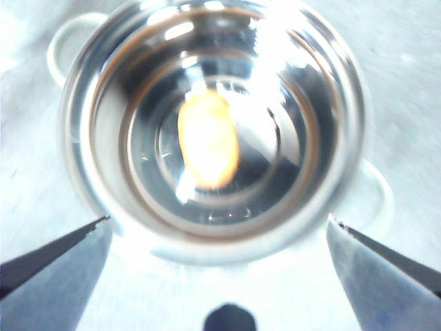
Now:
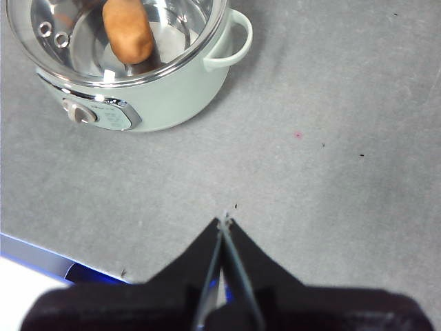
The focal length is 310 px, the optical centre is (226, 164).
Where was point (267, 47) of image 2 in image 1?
[374, 151]
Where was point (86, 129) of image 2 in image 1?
hidden
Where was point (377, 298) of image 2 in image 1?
on the gripper
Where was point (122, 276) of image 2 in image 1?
out of view
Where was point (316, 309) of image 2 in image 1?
on the gripper
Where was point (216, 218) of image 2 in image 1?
on the gripper
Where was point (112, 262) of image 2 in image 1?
out of view
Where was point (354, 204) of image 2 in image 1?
out of view
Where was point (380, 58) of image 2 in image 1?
out of view
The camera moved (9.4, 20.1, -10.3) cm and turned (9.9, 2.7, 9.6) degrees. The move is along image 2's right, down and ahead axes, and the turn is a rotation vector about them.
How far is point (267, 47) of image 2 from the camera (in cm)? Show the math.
Same point in image 1: (374, 151)
Lens distortion: small
Corrected for the turn = (374, 151) rotated by (-9.9, -2.7, -9.6) degrees = (357, 181)
Parallax in y = 181 − 47 = 134 px
Pixels from centre = 181 − 164 = 17 px
Depth = (focal length × move down − pixels from centre × move ahead) / parallax = (310 × 20.1 − 17 × (-10.3)) / 134 = (6231 − (-175.1)) / 134 = 6406.1 / 134 = 47.8 cm
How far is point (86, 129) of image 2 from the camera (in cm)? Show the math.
Same point in image 1: hidden, so can't triangulate
Depth ≈ 44.4 cm
